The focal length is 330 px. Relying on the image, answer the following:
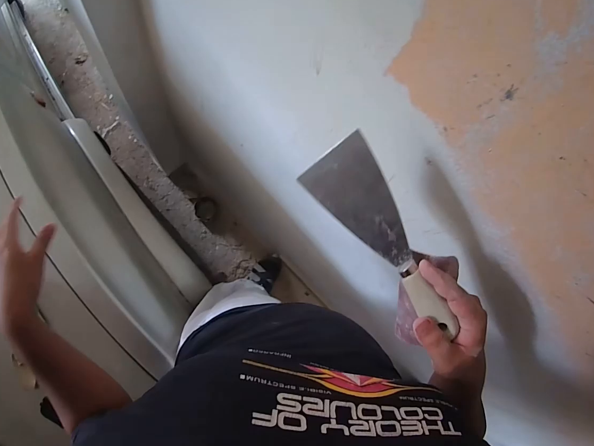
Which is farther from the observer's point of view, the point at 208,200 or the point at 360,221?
the point at 208,200

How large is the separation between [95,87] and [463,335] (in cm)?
212.2

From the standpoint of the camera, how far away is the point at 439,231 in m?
0.380

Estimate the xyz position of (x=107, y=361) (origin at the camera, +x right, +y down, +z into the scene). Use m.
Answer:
(-0.362, 0.272, 0.516)

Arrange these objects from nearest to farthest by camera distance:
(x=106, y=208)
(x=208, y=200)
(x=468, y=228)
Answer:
(x=468, y=228), (x=106, y=208), (x=208, y=200)

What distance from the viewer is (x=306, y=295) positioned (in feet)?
4.668

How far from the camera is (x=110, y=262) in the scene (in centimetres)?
58.0

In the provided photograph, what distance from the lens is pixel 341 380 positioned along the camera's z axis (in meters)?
0.272

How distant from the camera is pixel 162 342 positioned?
1.864 ft

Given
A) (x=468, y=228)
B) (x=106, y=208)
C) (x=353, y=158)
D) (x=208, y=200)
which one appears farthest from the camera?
(x=208, y=200)

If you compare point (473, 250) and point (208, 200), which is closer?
point (473, 250)

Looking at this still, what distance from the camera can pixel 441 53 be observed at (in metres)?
0.199

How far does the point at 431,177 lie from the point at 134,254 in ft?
2.035

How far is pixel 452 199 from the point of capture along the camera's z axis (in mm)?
313

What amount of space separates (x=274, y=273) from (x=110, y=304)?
35.13 inches

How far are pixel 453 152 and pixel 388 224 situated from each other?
0.294 feet

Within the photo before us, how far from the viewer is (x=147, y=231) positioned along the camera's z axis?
29.84 inches

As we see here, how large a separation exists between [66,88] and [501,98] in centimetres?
212.2

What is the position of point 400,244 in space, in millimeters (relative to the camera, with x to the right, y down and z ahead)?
(90, 19, 274)

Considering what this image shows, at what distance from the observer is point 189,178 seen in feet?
5.423

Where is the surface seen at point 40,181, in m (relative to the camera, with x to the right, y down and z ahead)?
(-0.528, -0.078, 0.519)

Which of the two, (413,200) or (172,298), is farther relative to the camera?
(172,298)

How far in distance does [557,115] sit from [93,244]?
717 mm
